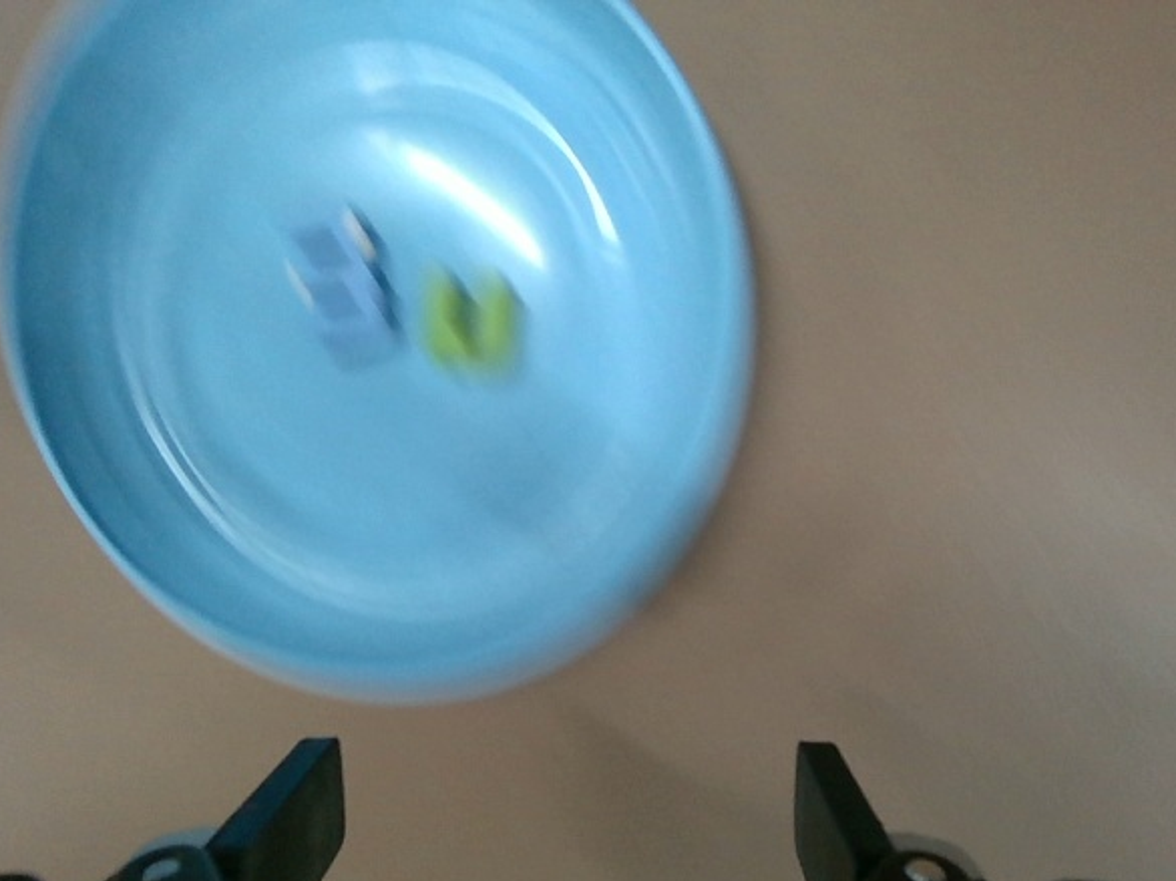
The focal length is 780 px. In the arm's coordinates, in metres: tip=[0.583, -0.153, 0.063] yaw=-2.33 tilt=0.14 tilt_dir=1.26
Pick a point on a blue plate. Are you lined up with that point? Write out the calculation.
Blue plate: at (372, 282)
Going straight down, the gripper lands at: (612, 668)
Offset right in the image ~ -0.063 m
Offset up in the image ~ 0.111 m
Image right, in the arm's axes = (cos(yaw), sin(yaw)) = (cos(-2.33), sin(-2.33)) = (-0.688, -0.725)
Image up, in the arm's axes = (-sin(yaw), cos(yaw)) = (0.725, -0.688)
Move = offset right * image right + offset up * image up = -0.063 * (-0.688, -0.725) + 0.111 * (0.725, -0.688) = (0.124, -0.031) m
Goal = tip + move = (0.583, -0.153) + (0.124, -0.031) = (0.707, -0.184) m
Distance to move = sqrt(0.124**2 + (-0.031)**2) = 0.128 m
Lined up (within 0.02 m)? 0.128 >= 0.02, so no
